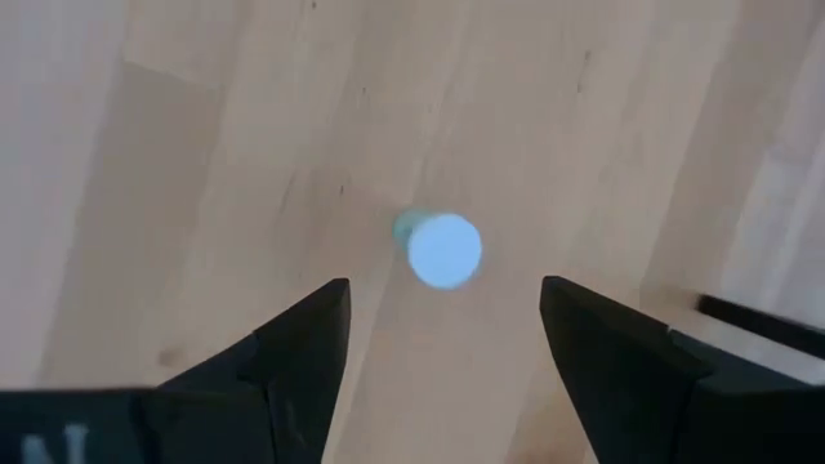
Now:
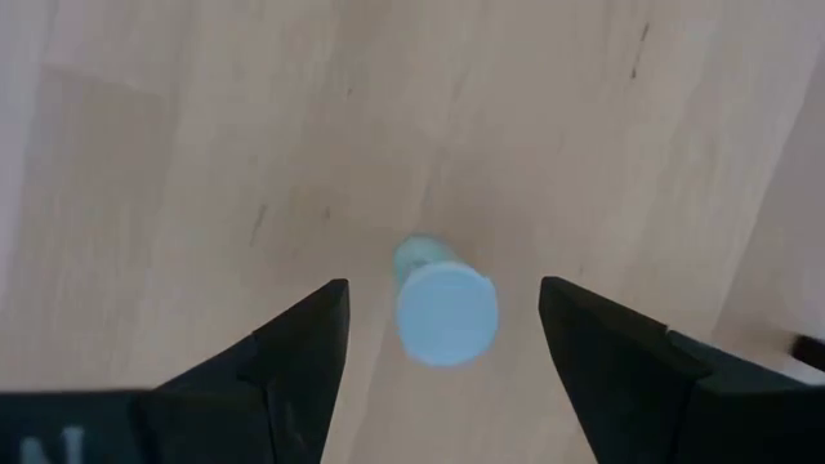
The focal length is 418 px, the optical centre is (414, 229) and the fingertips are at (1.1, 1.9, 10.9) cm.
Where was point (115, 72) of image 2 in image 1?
[177, 69]
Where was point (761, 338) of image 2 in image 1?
[673, 298]
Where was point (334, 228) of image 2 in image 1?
[346, 204]
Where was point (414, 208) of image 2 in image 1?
[411, 187]
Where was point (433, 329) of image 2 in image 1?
[438, 259]
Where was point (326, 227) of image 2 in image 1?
[340, 203]
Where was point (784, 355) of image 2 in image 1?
[694, 311]
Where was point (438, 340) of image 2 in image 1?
[440, 266]
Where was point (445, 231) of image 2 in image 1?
[435, 206]
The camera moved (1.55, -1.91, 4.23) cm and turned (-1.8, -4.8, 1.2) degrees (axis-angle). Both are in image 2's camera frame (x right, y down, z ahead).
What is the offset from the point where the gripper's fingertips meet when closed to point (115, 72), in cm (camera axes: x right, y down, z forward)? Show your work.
Match in image 1: (177, 69)
Lens distortion: small
Without the rotation = (177, 69) rotated by (1.8, 4.8, -1.2) degrees = (215, 66)
Parallax in x = 215 − 115 = 100 px
Pixels from centre = 215 − 414 = -199 px
Depth = (focal length × move right − pixels from centre × move ahead) / parallax = (418 × 1.55 − (-199) × 4.23) / 100 = (647.9 − (-841.77)) / 100 = 1489.67 / 100 = 14.9 cm
Right of the camera ≈ -10.8 cm
Down from the camera ≈ -5.7 cm
Offset = (right, down, depth) − fingertips = (-10.8, -5.7, 14.9) − (1.1, 1.9, 10.9) = (-11.9, -7.6, 4.0) cm
Is that point where the fingertips would close? no
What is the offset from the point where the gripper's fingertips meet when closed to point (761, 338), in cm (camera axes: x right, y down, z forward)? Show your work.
Match in image 1: (673, 298)
Lens distortion: small
Without the rotation = (673, 298) rotated by (1.8, 4.8, -1.2) degrees = (724, 282)
Parallax in y = 282 − 338 = -56 px
Pixels from centre = 282 − 229 = 53 px
Depth = (focal length × move down − pixels from centre × move ahead) / parallax = (418 × (-1.91) − 53 × 4.23) / (-56) = (-798.38 − 224.19) / (-56) = -1022.57 / (-56) = 18.3 cm
Right of the camera ≈ 15.5 cm
Down from the camera ≈ 4.8 cm
Offset = (right, down, depth) − fingertips = (15.5, 4.8, 18.3) − (1.1, 1.9, 10.9) = (14.4, 2.9, 7.4) cm
Is that point where the fingertips would close? no
